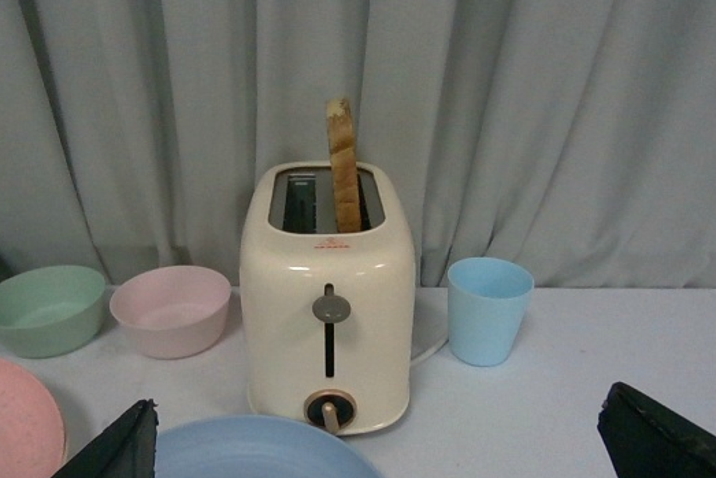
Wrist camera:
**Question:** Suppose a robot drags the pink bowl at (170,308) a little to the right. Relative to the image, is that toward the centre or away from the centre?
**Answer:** Toward the centre.

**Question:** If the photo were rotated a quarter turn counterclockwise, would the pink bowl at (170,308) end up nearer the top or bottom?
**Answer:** Bottom.

